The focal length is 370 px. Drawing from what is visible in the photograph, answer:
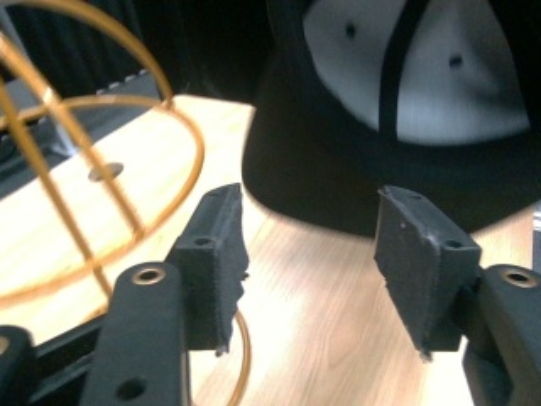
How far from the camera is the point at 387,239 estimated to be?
0.332 ft

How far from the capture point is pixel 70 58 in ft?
7.08

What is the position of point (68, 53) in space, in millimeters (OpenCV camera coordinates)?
(-1172, -870, 2141)

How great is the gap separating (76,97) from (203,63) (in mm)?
1166

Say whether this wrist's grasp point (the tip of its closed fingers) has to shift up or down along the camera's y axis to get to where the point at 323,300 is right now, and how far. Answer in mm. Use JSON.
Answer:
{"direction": "down", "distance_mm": 78}

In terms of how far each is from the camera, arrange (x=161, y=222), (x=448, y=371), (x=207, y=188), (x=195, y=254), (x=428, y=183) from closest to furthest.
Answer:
1. (x=195, y=254)
2. (x=161, y=222)
3. (x=428, y=183)
4. (x=448, y=371)
5. (x=207, y=188)

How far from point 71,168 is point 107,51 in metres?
2.15

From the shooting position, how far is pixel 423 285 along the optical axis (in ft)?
0.26

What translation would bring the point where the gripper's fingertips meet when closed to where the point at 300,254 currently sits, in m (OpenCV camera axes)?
(0.018, 0.044, 0.252)

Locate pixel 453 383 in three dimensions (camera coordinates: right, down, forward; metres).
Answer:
(0.130, 0.128, 0.256)

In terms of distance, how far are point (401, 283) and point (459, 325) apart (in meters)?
0.02

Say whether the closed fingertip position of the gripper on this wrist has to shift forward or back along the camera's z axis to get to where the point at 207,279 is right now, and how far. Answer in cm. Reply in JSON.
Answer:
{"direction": "back", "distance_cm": 3.6}

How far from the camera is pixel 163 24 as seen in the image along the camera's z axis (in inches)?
56.48

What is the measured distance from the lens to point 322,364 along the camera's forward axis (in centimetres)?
27.7

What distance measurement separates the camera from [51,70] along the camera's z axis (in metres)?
2.09

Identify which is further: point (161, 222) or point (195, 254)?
point (161, 222)

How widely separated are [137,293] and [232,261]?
28 mm

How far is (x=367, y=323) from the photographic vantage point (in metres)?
0.30

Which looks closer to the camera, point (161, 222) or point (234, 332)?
point (161, 222)

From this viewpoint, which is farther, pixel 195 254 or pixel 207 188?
pixel 207 188

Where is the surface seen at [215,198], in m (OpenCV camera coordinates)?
(-0.015, -0.001, 0.100)

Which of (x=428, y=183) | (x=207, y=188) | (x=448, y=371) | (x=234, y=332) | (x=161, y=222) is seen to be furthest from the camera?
(x=207, y=188)

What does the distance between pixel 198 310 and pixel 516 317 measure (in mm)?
59

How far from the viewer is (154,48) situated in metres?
1.50

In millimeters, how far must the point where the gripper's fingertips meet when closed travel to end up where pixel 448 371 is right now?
222

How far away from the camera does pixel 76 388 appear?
62mm

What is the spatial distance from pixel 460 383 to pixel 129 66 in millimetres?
2730
